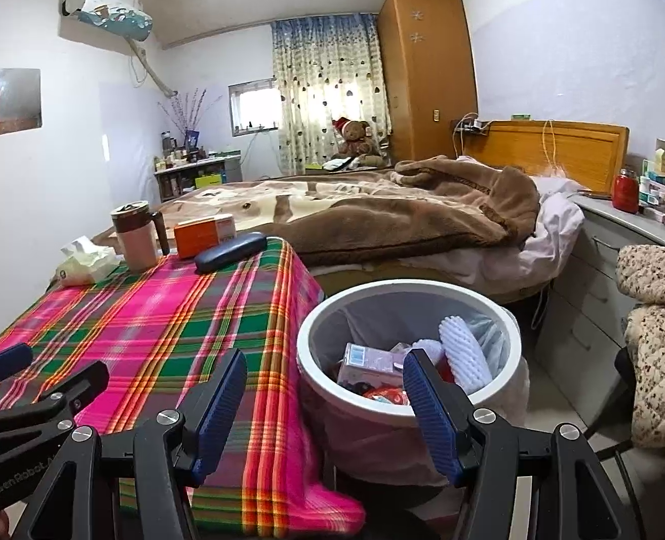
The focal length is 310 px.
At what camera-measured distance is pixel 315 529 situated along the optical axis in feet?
0.501

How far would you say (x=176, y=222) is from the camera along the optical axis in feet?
3.796

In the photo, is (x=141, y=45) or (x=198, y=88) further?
(x=198, y=88)

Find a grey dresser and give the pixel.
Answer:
(594, 273)

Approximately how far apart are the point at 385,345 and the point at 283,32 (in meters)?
3.013

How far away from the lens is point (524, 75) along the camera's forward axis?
4.073ft

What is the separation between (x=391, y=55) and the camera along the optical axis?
208.2 centimetres

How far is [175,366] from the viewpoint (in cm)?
28.6

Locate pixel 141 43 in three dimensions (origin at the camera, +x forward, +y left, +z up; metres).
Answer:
(1.825, 1.673, 2.049)

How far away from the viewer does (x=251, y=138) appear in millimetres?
2745

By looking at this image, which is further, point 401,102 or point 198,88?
point 198,88

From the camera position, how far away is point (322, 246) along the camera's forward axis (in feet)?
2.649

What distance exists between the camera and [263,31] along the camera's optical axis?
229.1 cm

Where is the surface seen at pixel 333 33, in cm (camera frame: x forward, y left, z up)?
(228.6, -3.2, 220.2)

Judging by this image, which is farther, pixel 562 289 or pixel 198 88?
pixel 198 88

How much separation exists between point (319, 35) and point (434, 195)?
2176 millimetres

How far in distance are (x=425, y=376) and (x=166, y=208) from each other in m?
1.592

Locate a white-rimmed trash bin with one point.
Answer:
(410, 348)

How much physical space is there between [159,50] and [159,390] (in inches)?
132.25

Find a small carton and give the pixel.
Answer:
[367, 362]
